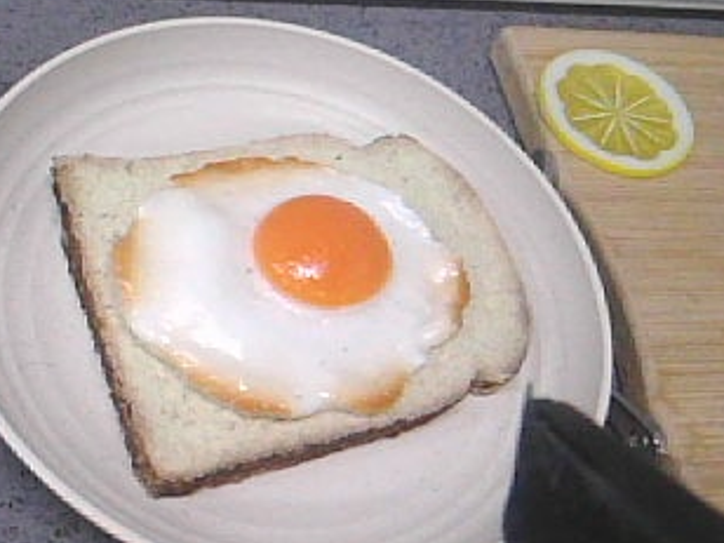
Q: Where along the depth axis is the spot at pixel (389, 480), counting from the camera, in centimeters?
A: About 33.0 cm from the camera.
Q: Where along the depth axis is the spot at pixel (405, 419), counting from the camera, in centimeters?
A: About 32.8 cm from the camera.
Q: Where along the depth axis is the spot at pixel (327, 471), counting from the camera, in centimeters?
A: About 32.6 cm from the camera.
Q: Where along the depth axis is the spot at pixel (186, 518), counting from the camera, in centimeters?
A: About 29.9 cm from the camera.
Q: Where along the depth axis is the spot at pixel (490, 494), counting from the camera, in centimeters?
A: About 33.0 cm from the camera.
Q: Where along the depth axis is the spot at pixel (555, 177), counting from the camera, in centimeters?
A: About 40.9 cm from the camera.
